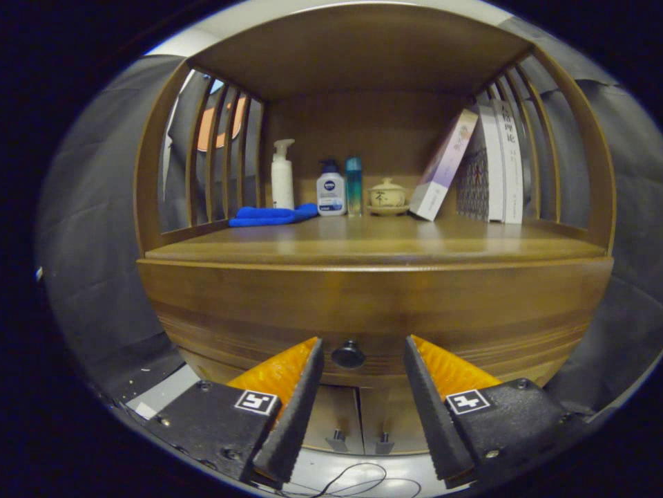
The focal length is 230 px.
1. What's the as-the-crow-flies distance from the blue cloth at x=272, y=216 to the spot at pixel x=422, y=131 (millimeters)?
About 380 millimeters, straight-line.
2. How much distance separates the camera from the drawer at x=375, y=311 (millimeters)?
Maybe 149 millimeters.
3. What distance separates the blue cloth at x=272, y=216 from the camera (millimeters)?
383 millimeters, roughly.
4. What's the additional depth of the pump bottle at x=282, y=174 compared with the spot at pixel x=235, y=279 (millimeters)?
Depth difference is 267 millimeters.
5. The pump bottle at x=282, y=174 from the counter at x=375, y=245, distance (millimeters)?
approx 339 millimeters
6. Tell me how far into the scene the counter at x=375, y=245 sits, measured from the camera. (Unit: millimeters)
Roughly 180 millimeters.
